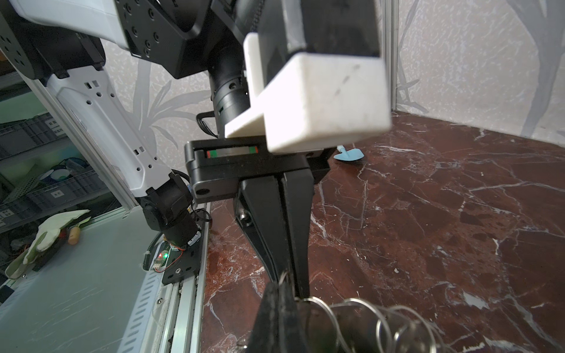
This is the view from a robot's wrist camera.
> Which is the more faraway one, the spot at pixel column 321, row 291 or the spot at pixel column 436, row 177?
The spot at pixel column 436, row 177.
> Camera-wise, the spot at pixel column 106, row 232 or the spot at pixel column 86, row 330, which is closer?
the spot at pixel column 86, row 330
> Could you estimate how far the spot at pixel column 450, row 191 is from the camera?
It's 364 mm away.
